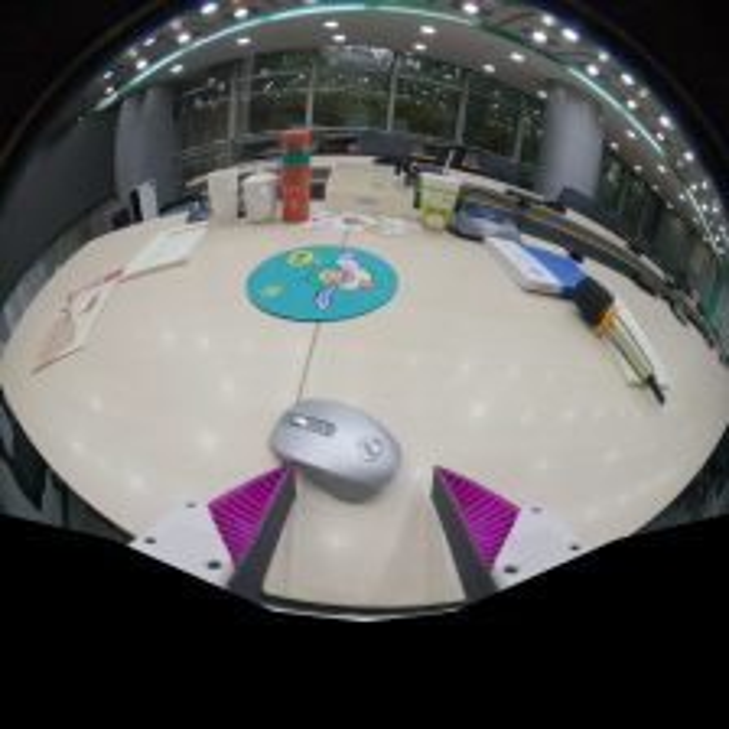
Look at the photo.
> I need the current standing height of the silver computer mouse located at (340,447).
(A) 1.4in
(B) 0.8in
(A)
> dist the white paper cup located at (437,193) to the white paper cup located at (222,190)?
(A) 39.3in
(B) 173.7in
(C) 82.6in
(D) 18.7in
(D)
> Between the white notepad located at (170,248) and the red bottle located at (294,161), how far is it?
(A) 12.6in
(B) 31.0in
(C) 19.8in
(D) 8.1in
(A)
